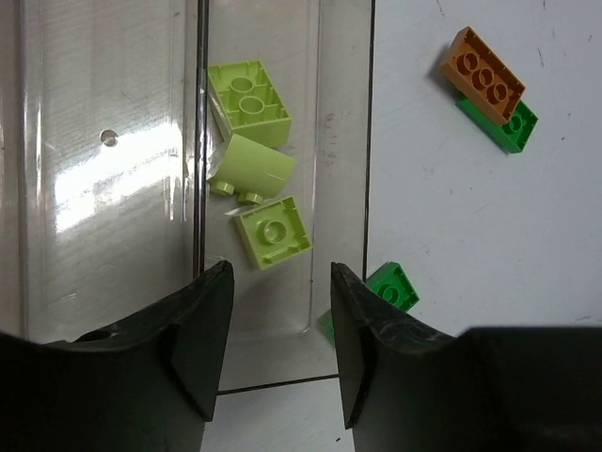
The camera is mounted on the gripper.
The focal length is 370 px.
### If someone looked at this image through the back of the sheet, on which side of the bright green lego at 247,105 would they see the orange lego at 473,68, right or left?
Left

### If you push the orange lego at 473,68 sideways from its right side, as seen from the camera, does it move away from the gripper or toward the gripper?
Toward the gripper

